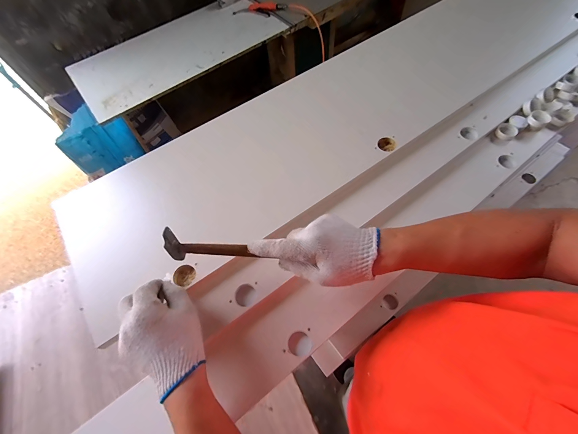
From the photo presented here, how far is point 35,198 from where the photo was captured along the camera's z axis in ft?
6.272

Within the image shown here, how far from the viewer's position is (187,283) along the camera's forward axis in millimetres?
443

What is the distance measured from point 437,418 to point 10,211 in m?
2.602

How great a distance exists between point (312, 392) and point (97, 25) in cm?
213.5

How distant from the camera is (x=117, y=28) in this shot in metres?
1.516

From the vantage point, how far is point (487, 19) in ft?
3.014

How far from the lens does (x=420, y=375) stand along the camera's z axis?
31.3cm

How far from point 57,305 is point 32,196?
1.650 m

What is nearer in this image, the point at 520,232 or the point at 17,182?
the point at 520,232

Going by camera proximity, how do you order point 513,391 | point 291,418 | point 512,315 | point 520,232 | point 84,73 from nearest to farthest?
point 513,391, point 512,315, point 520,232, point 291,418, point 84,73

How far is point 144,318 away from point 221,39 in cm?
144.8

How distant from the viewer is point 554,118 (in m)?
0.570

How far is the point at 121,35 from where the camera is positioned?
1544mm

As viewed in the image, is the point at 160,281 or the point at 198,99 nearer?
the point at 160,281

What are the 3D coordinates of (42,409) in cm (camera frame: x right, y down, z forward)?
(-58.7, 45.7, 65.2)

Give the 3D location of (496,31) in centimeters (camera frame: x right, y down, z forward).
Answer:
(70.6, -63.4, 93.5)

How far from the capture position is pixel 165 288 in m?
0.390

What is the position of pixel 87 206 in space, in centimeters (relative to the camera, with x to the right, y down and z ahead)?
(-38.0, -2.0, 51.6)

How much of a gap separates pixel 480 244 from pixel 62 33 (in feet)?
6.440

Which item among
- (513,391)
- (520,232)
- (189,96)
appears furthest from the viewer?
(189,96)

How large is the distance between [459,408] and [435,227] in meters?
0.198

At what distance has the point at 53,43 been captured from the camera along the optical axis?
1368 millimetres

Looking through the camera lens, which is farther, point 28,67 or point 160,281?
point 28,67
